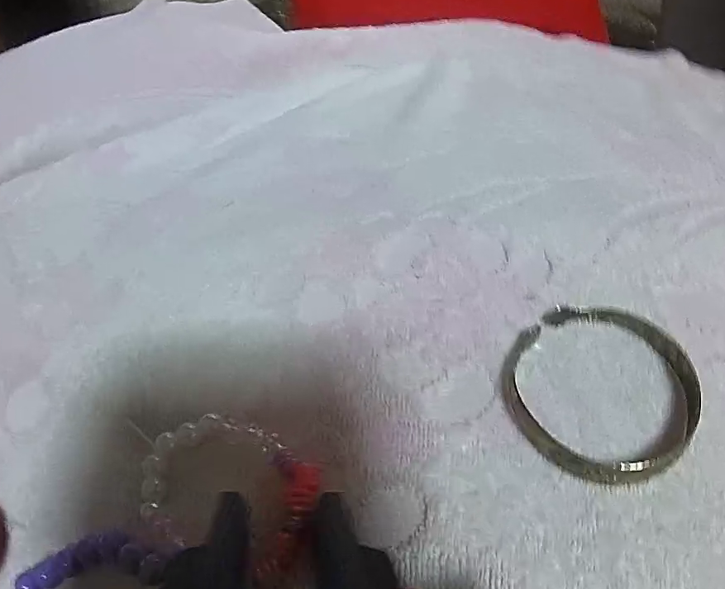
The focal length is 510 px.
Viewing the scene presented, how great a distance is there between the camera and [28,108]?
36.2 centimetres

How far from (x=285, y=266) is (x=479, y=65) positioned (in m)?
0.274

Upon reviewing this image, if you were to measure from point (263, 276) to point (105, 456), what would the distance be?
0.286ft

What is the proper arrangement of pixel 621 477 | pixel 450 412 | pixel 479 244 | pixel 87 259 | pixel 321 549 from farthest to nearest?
pixel 87 259, pixel 479 244, pixel 450 412, pixel 621 477, pixel 321 549

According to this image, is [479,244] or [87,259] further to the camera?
[87,259]

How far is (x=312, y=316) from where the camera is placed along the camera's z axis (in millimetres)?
172

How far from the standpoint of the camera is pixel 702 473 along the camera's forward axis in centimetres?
11.6

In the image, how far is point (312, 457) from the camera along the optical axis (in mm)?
134

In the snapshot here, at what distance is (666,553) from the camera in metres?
0.102

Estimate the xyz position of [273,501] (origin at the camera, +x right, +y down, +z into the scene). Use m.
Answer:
(-0.023, 0.055, 0.126)

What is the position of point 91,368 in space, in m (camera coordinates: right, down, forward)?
(-0.098, 0.025, 0.164)

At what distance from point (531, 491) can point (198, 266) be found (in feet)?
0.490

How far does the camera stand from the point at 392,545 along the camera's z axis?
0.372ft

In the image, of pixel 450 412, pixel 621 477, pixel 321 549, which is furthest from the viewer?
pixel 450 412

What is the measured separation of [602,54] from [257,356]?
17.31 inches

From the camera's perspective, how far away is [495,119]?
0.933 feet

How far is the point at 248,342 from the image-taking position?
0.166 meters

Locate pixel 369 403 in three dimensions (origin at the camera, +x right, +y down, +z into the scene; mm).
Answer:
(2, 31, 145)

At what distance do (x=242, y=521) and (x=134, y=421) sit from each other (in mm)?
66

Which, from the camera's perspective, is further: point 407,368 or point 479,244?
point 479,244

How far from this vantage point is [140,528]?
12.1 centimetres

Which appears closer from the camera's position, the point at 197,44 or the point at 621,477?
the point at 621,477

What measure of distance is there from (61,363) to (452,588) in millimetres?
157
